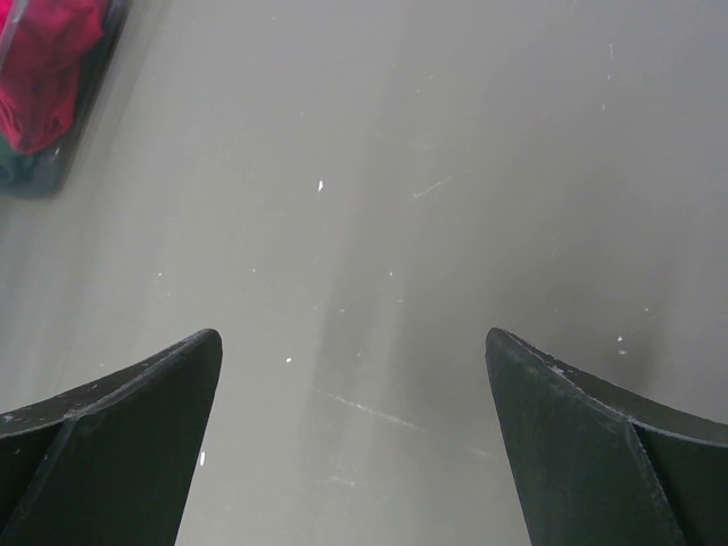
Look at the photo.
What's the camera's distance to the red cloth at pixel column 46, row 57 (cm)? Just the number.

41.3

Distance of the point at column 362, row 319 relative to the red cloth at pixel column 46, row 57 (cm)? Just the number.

41.4

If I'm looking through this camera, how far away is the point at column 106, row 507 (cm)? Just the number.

8.1

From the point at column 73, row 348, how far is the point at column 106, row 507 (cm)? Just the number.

37.0

